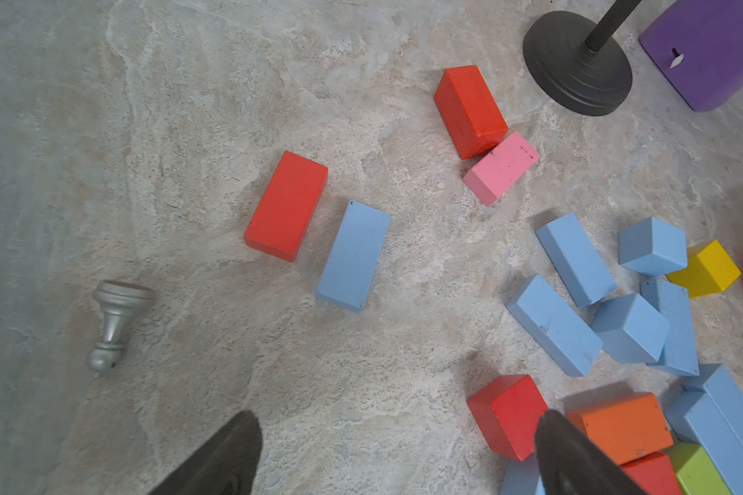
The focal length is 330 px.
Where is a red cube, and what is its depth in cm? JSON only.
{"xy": [507, 407], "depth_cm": 16.9}
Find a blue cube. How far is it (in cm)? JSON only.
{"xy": [652, 253], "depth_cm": 23.1}
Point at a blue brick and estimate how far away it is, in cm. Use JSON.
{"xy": [342, 288], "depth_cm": 18.5}
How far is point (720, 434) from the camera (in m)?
0.21
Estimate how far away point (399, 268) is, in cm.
21.1
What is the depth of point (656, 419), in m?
0.20
